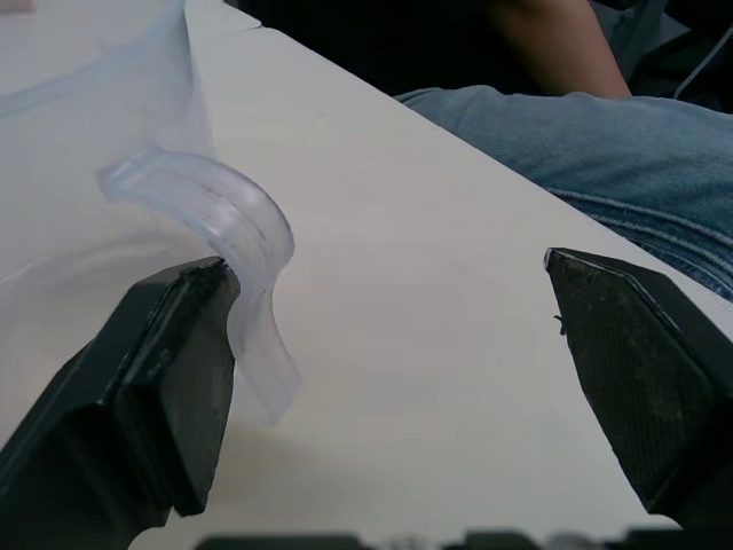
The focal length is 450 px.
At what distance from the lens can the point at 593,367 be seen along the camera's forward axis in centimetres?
8.0

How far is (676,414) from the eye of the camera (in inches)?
2.38

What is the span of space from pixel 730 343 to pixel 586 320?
2.4 centimetres

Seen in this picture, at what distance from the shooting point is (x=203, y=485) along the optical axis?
69 millimetres

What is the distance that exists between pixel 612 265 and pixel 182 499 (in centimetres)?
8.0

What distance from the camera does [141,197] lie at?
0.267 feet

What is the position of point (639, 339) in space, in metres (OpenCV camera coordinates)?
(0.042, 0.010, 0.068)

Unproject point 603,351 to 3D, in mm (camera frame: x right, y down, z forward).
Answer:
(41, 14, 77)

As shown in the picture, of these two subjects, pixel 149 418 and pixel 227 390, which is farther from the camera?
pixel 227 390

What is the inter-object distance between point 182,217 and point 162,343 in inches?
1.14

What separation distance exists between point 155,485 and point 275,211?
0.054 metres

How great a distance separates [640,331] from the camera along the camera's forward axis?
0.068 m

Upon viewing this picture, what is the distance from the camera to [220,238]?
83 millimetres

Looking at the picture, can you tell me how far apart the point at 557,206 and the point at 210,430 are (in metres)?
0.205

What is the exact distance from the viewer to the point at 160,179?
0.083 meters

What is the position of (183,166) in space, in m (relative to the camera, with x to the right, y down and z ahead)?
(-0.035, -0.020, 0.086)

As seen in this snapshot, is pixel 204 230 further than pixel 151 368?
Yes

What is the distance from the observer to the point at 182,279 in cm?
7.5

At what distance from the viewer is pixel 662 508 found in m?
0.064
